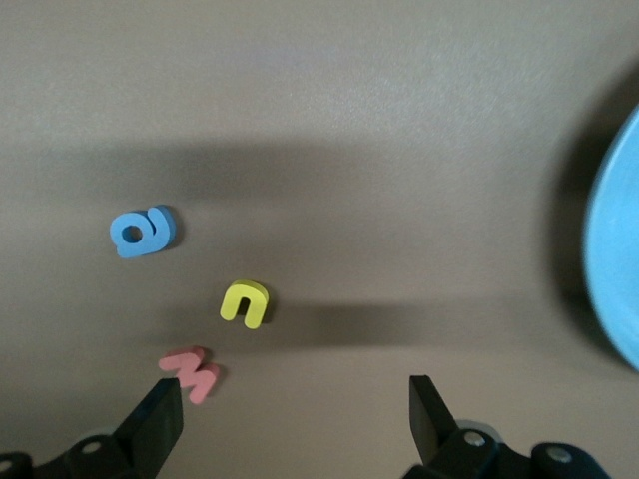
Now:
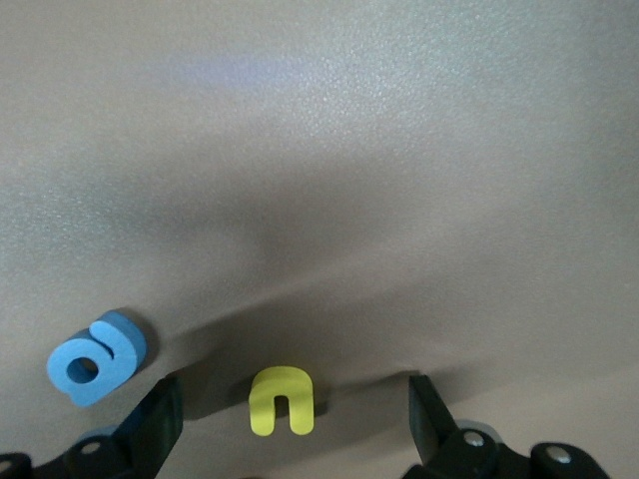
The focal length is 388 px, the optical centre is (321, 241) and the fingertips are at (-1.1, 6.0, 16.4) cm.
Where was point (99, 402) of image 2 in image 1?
[133, 259]
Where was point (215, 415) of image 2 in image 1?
[199, 297]
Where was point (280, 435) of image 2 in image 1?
[235, 325]
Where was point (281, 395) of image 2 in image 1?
[246, 297]
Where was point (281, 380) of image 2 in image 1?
[250, 288]
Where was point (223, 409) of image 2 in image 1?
[206, 294]
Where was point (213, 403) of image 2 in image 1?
[202, 287]
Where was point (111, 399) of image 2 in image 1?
[142, 260]
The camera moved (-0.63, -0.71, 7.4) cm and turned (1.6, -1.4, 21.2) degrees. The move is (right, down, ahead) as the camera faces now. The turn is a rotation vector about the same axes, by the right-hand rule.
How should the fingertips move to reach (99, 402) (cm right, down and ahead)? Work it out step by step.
Same point in image 1: (133, 259)
Lens distortion: small
With the camera's turn undone = (133, 259) rotated by (-1.6, 1.4, -21.2) degrees = (165, 334)
Parallax in y = 334 − 402 = -68 px
Pixels from centre = 334 − 241 = 93 px
Depth = (focal length × move down − pixels from centre × move ahead) / parallax = (388 × (-0.71) − 93 × 7.4) / (-68) = (-275.48 − 688.2) / (-68) = -963.68 / (-68) = 14.2 cm
Right of the camera ≈ -8.3 cm
Down from the camera ≈ 6.0 cm
Offset = (right, down, depth) − fingertips = (-8.3, 6.0, 14.2) − (-1.1, 6.0, 16.4) = (-7.2, 0.0, -2.2) cm
If I closed now, would that point be between the fingertips? no
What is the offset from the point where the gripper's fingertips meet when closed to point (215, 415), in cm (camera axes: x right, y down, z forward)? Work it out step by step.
Same point in image 1: (199, 297)
Lens distortion: small
With the camera's turn undone = (199, 297) rotated by (-1.6, 1.4, -21.2) degrees = (239, 346)
Parallax in y = 346 − 415 = -69 px
Pixels from centre = 346 − 241 = 105 px
Depth = (focal length × move down − pixels from centre × move ahead) / parallax = (388 × (-0.71) − 105 × 7.4) / (-69) = (-275.48 − 777) / (-69) = -1052.48 / (-69) = 15.3 cm
Right of the camera = (x − centre x) × depth / focal length = (215 − 321) × 15.3 / 388 = -4.2 cm
Down from the camera = (y − centre y) × depth / focal length = (415 − 241) × 15.3 / 388 = 6.9 cm
Offset = (right, down, depth) − fingertips = (-4.2, 6.9, 15.3) − (-1.1, 6.0, 16.4) = (-3.1, 0.9, -1.1) cm
If I closed now, would that point be between the fingertips? maybe
